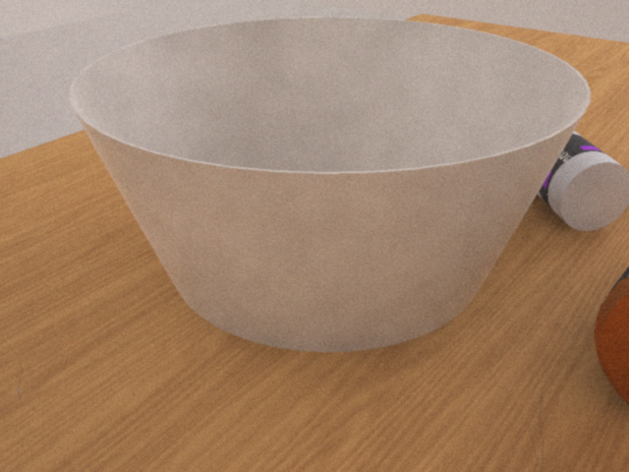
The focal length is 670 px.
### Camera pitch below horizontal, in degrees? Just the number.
30

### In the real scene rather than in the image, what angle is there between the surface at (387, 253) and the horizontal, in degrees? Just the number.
72

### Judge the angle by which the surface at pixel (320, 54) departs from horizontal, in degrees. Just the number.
72

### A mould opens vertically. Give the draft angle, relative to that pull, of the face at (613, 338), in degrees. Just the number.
0

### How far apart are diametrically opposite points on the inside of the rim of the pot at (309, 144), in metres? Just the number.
0.23

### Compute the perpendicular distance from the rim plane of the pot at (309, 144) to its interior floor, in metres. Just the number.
0.09

